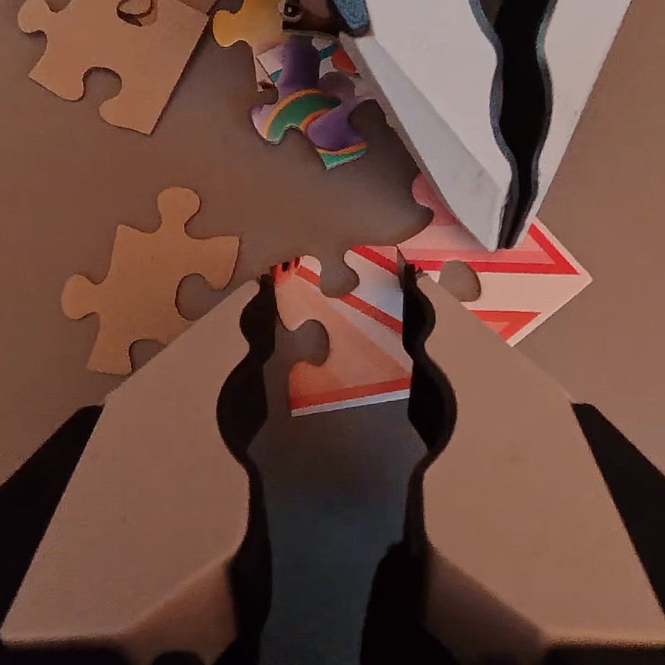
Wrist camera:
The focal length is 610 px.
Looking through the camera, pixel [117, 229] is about 16 centimeters away.
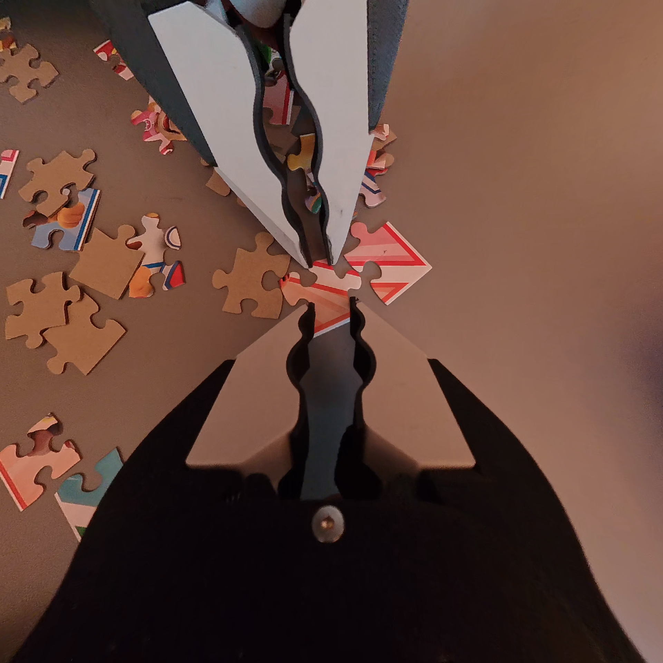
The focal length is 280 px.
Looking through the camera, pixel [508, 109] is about 17 centimeters away.
